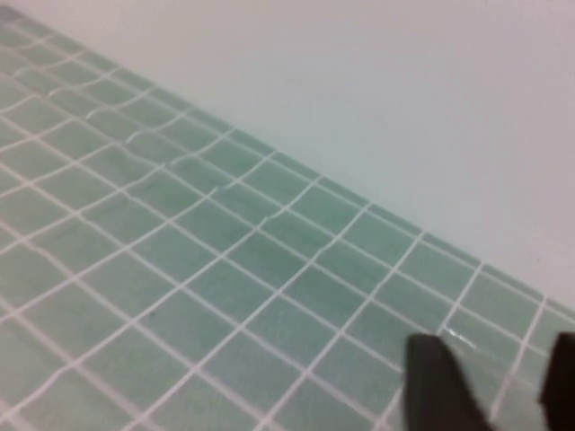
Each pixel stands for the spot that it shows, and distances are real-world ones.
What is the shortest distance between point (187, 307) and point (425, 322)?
0.15 meters

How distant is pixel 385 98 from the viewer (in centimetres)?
38.9

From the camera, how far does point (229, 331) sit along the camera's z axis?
319 mm

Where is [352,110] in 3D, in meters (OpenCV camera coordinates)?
(0.055, -0.085, 0.412)

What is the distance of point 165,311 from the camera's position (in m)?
0.32

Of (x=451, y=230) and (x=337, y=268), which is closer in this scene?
(x=337, y=268)

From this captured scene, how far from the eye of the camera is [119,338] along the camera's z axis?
301 millimetres

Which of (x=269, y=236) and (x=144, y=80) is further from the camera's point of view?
(x=144, y=80)

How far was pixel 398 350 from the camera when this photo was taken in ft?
1.09

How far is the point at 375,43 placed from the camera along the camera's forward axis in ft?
1.21

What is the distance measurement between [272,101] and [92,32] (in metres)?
0.21

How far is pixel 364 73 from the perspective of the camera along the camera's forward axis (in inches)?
15.27

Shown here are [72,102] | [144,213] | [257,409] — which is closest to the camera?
[257,409]

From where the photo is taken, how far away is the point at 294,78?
430 mm

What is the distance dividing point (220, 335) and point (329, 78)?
0.21 metres

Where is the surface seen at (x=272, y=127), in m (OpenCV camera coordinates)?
(-0.006, -0.082, 0.469)

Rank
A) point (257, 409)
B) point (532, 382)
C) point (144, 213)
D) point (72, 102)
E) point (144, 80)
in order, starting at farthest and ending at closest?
point (144, 80) → point (72, 102) → point (144, 213) → point (532, 382) → point (257, 409)

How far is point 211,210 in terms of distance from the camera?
1.290 ft

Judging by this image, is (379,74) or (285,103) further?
(285,103)

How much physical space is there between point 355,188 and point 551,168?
0.488 feet

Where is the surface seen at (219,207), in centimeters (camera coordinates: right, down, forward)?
(-4.4, -1.0, 39.7)

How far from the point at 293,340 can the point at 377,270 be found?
91 millimetres

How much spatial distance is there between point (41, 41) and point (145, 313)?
1.080ft
